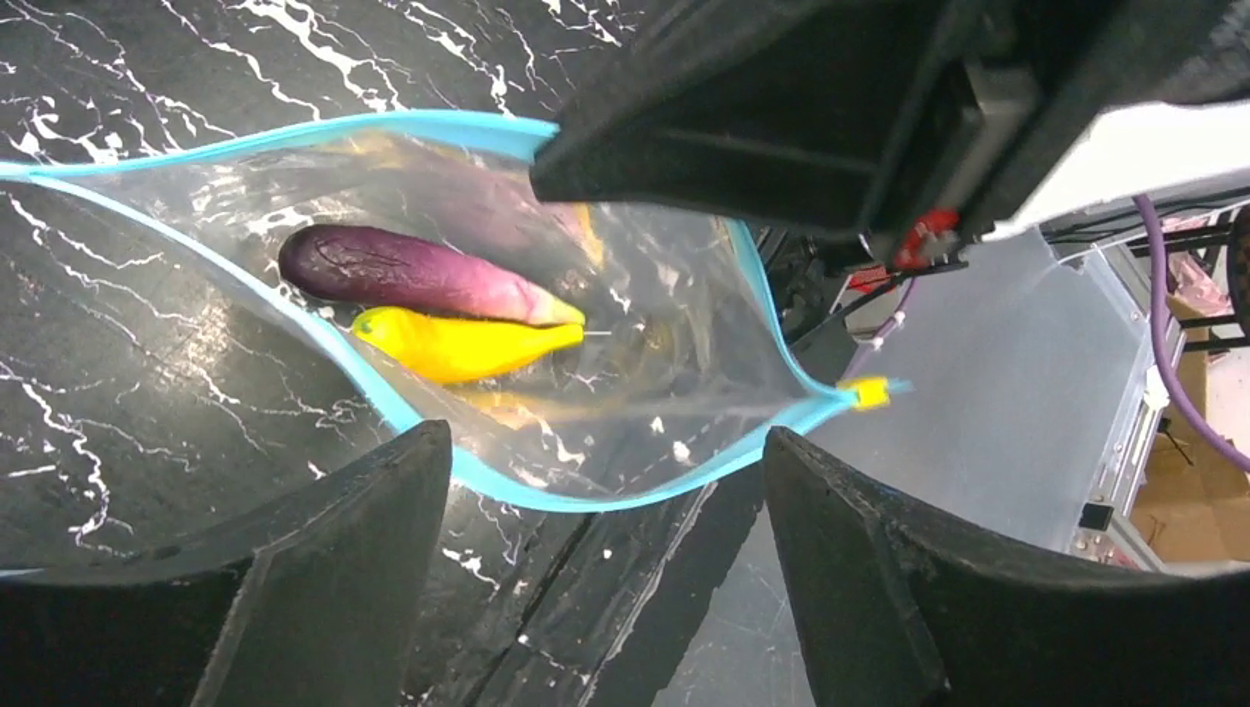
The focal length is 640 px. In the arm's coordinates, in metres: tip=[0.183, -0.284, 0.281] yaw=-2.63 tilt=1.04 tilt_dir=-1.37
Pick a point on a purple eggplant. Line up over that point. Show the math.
Purple eggplant: at (353, 264)
Spot straight below the gripper: (404, 421)
Offset right in the picture ≈ -0.039 m
Offset up in the picture ≈ 0.080 m
Picture right, in the arm's axes = (cos(yaw), sin(yaw)) = (cos(-2.63), sin(-2.63)) = (-0.872, -0.490)
Picture up, in the arm's axes = (-sin(yaw), cos(yaw)) = (0.490, -0.872)
Move = offset right · picture right + offset up · picture up = -0.039 · (-0.872, -0.490) + 0.080 · (0.490, -0.872) = (0.073, -0.051) m
New position = tip + move = (0.183, -0.284) + (0.073, -0.051) = (0.256, -0.335) m
Length of the move = √(0.073² + (-0.051)²) = 0.089 m
Already lined up (within 0.02 m)? 0.089 ≥ 0.02, so no
